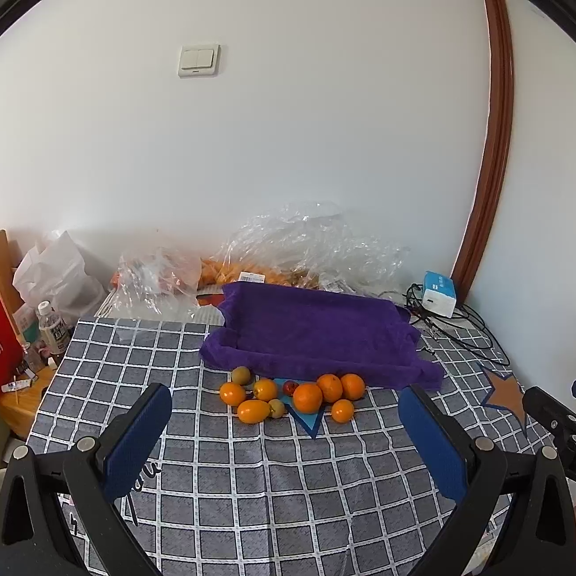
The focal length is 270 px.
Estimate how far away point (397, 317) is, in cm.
51.6
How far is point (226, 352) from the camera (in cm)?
38.2
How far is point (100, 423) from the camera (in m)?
0.268
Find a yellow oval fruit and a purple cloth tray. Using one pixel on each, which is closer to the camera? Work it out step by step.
Yellow oval fruit: pixel (251, 410), depth ≈ 31.7 cm
Purple cloth tray: pixel (278, 331), depth ≈ 48.1 cm
Compare the depths: 31.7 < 48.1
Closer to the camera: yellow oval fruit
